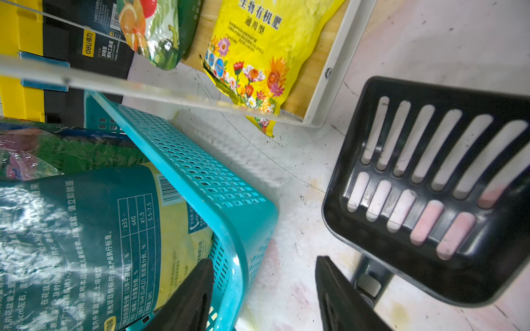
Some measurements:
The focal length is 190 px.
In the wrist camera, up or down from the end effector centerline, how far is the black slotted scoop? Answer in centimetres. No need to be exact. 1 cm up
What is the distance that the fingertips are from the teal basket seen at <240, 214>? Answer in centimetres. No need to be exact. 6 cm
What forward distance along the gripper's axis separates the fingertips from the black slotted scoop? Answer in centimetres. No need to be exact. 5 cm
